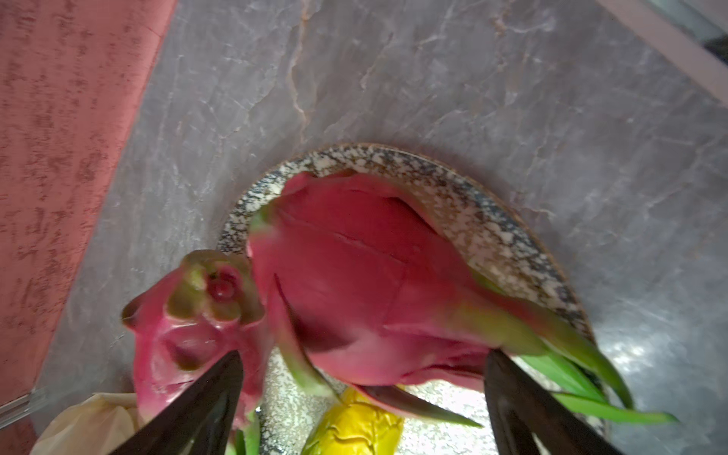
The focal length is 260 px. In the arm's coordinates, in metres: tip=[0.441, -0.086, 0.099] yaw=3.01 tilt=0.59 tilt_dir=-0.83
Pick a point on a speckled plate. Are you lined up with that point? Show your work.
Speckled plate: pixel (486, 231)
Spot straight below the gripper: (418, 293)
Gap right in the picture ≈ 0.039 m
Gap up in the picture ≈ 0.043 m
Picture right, in the arm's axes = (cos(yaw), sin(yaw)) = (cos(3.01), sin(3.01)) = (-0.991, 0.131)
Picture up, in the arm's axes = (-sin(yaw), cos(yaw)) = (-0.131, -0.991)
Move = gap right × picture right + gap up × picture up = 0.039 × (-0.991, 0.131) + 0.043 × (-0.131, -0.991) = (-0.044, -0.038) m
New position = tip + move = (0.441, -0.086) + (-0.044, -0.038) = (0.397, -0.124) m
Distance to move = √((-0.044)² + (-0.038)²) = 0.058 m
Lined up (within 0.02 m)? 0.058 ≥ 0.02, so no
